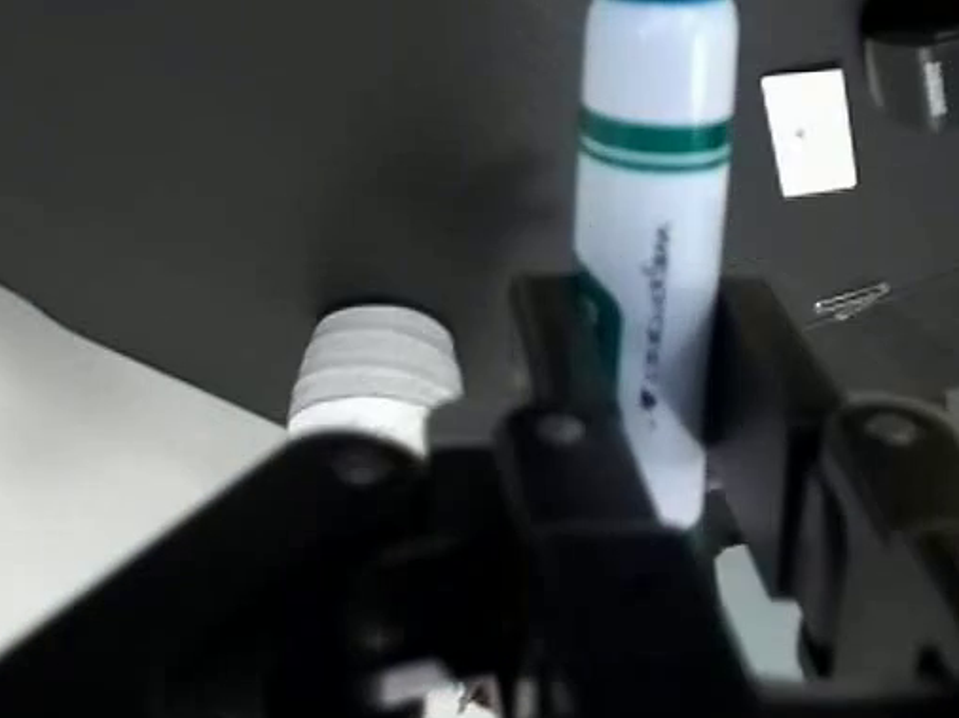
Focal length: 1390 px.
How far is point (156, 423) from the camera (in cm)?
71.4
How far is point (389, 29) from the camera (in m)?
0.464
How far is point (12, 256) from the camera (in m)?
0.606
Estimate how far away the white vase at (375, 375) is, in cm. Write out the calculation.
Actual size ≈ 7.3 cm
Edge pixels: (300, 364), (461, 388)
Size in pixels = sqrt((461 - 300)^2 + (388 - 364)^2) = 163 px
Depth = focal length * actual size / size in pixels = 1390 * 7.3 / 163 = 62.3 cm
